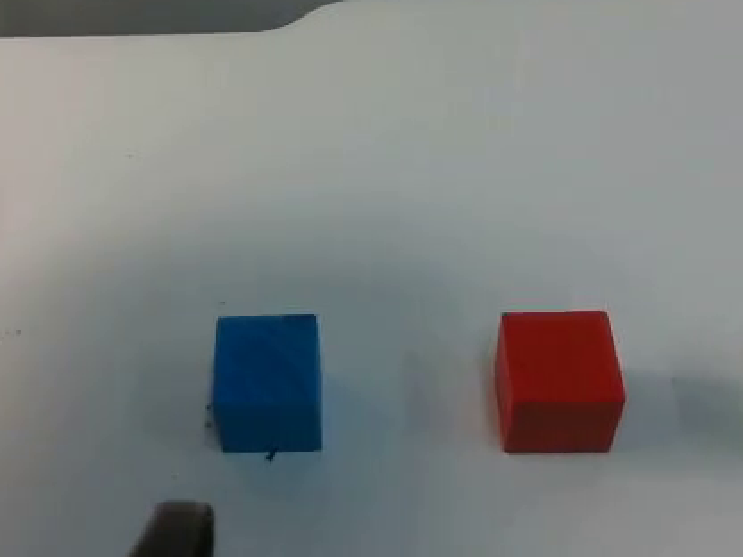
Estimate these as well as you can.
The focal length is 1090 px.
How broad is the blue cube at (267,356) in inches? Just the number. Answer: 2.0
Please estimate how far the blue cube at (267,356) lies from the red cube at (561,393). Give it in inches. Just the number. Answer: 5.2
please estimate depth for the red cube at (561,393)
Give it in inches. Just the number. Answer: 18.9
